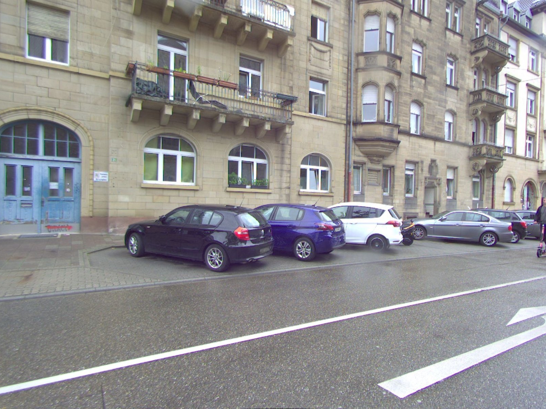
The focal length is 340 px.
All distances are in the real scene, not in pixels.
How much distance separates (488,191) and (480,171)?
1752mm

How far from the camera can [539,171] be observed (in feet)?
94.8

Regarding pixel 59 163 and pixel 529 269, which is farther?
pixel 59 163

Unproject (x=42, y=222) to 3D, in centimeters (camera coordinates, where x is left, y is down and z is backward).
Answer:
(778, 57, -1158)

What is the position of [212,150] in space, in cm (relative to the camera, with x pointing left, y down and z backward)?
(246, -212, -1379)

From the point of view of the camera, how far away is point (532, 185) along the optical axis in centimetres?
2889

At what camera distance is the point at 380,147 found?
1814cm

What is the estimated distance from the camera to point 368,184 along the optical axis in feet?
61.6

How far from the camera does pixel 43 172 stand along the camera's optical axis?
1157cm

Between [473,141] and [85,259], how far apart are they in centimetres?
2583

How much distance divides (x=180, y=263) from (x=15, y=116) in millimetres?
7863

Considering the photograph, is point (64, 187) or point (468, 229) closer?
point (64, 187)

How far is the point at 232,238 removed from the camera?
24.4 ft

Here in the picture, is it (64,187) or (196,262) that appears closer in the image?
(196,262)

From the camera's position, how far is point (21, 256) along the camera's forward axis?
7.83 m

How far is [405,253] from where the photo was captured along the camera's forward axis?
10.6 meters

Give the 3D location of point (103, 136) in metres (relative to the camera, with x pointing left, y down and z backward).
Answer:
(6.04, -2.33, -12.17)

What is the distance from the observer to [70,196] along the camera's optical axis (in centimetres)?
1195

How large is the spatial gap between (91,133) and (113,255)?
213 inches

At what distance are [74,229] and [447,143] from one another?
22074 millimetres

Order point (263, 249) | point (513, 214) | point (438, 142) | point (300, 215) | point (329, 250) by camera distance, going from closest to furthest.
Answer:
1. point (263, 249)
2. point (300, 215)
3. point (329, 250)
4. point (513, 214)
5. point (438, 142)

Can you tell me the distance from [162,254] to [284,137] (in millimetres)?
8484

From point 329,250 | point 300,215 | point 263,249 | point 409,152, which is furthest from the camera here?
point 409,152
